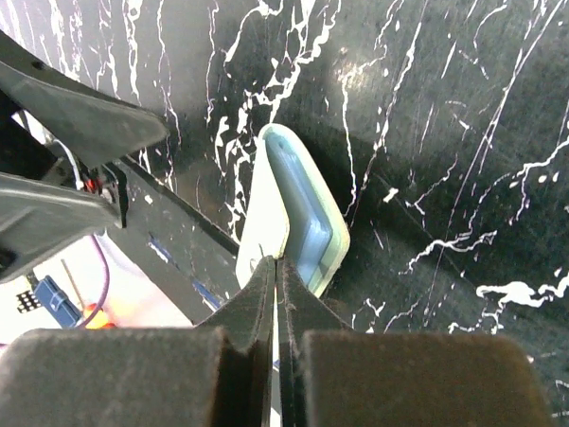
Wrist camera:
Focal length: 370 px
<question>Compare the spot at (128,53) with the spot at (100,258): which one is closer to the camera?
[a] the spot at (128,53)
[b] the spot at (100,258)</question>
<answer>a</answer>
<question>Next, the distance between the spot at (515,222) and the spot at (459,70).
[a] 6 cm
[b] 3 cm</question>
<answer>a</answer>
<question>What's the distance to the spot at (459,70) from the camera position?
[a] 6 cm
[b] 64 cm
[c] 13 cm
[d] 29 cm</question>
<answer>c</answer>
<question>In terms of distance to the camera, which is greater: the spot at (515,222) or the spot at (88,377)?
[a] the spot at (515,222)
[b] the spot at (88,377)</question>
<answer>a</answer>
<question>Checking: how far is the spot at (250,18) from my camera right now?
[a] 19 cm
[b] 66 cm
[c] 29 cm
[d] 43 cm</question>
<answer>a</answer>
